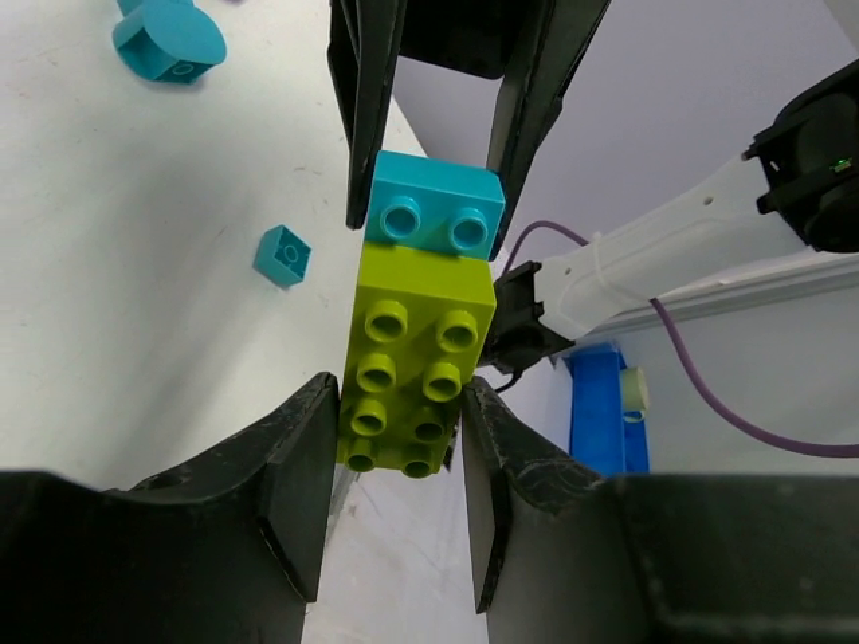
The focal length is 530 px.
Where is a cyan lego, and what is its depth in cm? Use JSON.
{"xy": [431, 204], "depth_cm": 12.4}
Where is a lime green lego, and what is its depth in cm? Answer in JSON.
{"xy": [424, 305], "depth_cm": 11.8}
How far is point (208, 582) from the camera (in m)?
0.06
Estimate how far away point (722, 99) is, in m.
0.60
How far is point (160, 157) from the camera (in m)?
0.34
